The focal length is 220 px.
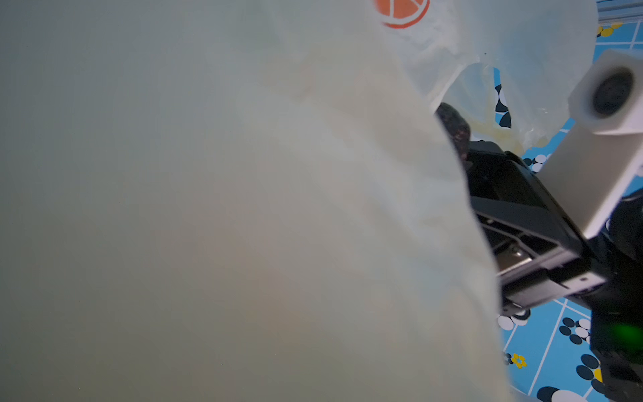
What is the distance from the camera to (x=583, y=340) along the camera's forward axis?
1.774 ft

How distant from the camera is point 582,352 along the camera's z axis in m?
0.54

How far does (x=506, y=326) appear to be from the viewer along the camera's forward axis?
64.2 cm

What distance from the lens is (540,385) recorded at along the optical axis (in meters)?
0.59

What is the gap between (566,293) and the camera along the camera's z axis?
0.13 meters
